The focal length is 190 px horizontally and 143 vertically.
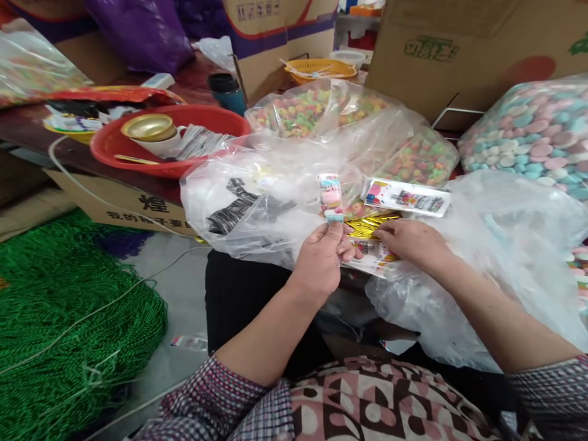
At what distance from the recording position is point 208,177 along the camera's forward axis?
316 millimetres

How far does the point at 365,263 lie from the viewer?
30.8cm

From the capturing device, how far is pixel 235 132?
49.4 cm

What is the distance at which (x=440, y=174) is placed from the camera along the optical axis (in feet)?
1.168

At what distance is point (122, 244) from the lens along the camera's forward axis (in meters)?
1.119

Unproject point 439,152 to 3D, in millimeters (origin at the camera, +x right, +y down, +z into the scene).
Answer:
(322, -199, 378)

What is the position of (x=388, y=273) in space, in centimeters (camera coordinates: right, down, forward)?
(15.5, 11.4, 29.1)

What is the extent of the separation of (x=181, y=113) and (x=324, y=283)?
0.600 meters

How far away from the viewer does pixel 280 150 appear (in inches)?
14.52

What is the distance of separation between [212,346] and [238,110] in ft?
2.231

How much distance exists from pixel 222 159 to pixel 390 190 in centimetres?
30.2

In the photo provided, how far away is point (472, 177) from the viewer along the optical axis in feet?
0.950

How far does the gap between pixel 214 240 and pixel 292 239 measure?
12.1cm

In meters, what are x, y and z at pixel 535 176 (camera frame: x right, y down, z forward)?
(0.449, -0.110, 0.291)

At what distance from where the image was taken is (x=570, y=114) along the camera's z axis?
242 mm

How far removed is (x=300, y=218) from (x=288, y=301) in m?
0.147

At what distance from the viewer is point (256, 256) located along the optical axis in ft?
0.907

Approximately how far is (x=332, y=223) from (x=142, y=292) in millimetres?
1094
